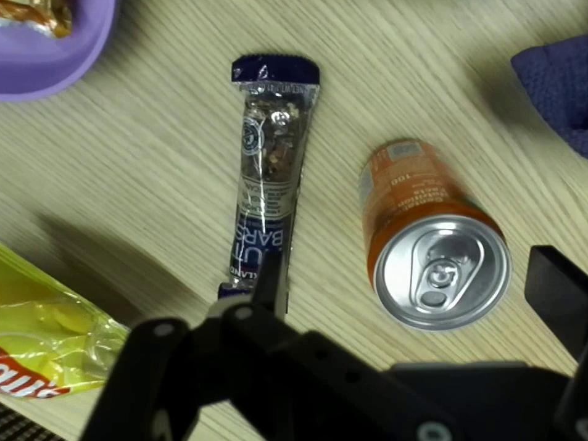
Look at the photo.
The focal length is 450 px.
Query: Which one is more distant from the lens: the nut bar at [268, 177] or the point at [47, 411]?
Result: It's the point at [47, 411].
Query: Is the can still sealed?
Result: Yes, the opening on its top still looks closed.
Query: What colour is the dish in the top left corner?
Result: Light purple
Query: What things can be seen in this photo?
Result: There is a wrapped nut bar, a drink can, a yellow bag, a purple dish with a wrapped item in it, a dark blue cloth and parts of a black gripper, all around a wood-grain surface.
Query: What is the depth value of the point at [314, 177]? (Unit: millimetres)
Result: About 270 mm from the camera.
